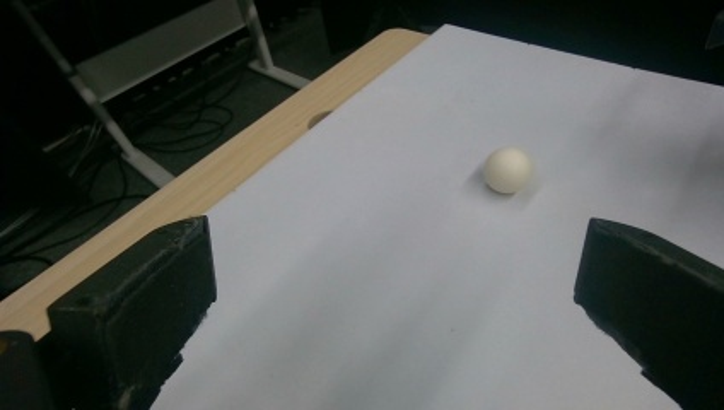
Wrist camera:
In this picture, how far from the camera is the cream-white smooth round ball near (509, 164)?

30.9 centimeters.

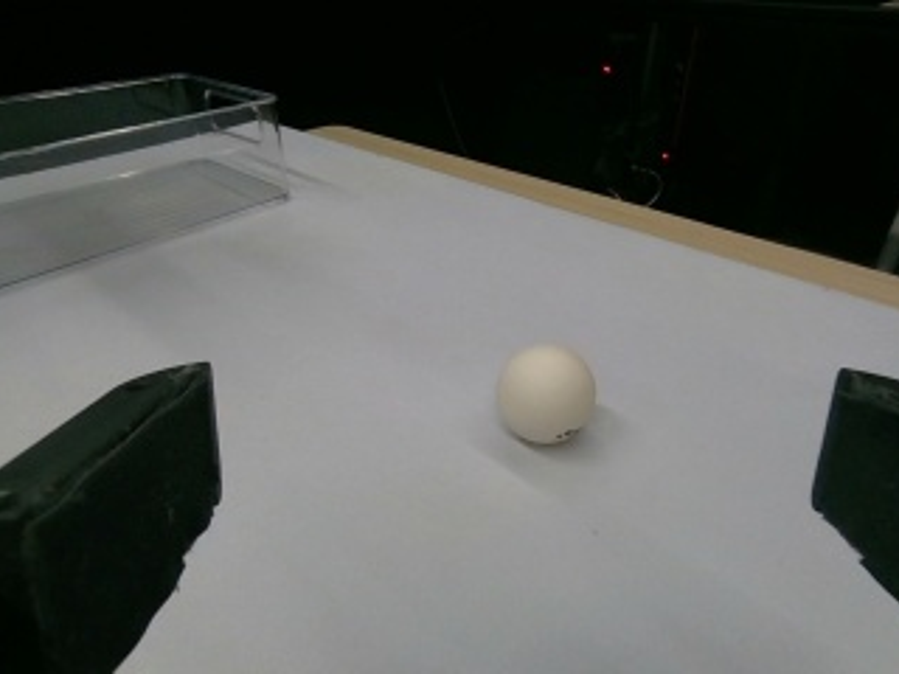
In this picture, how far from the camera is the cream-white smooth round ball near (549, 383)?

23.0 centimeters.

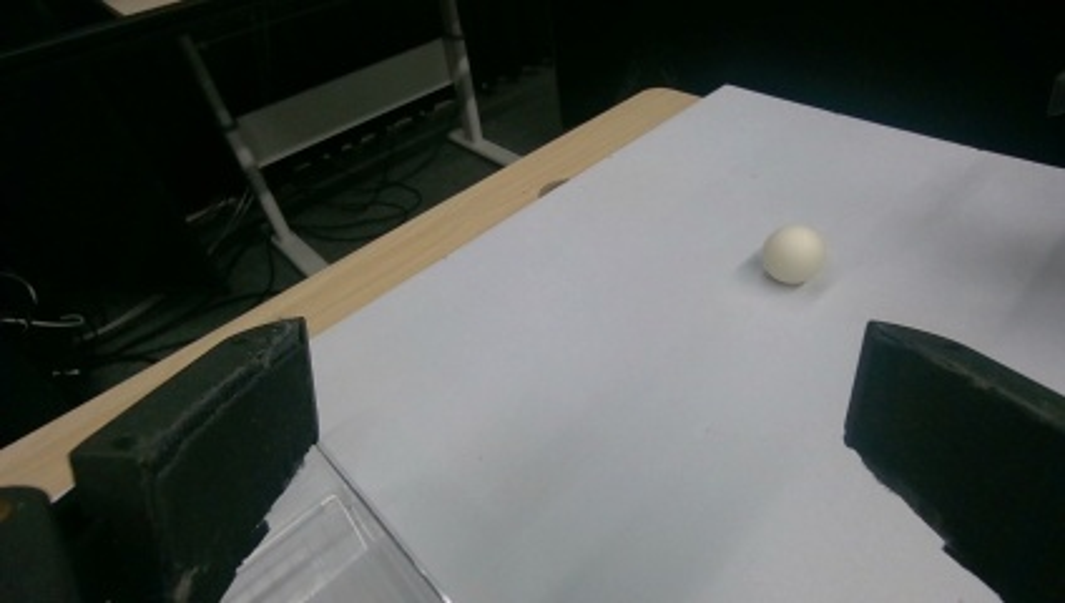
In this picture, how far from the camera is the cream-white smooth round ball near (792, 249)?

36.0 centimeters.

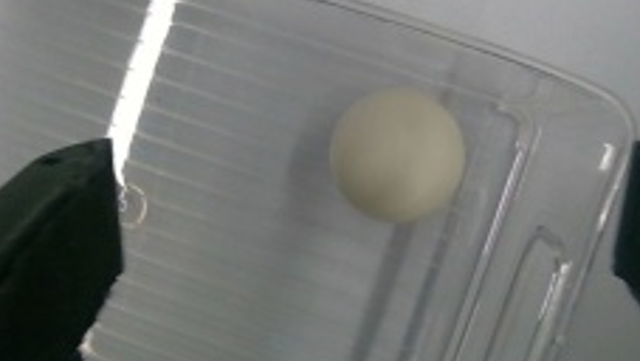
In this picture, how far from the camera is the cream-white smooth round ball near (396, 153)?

17.4 centimeters.

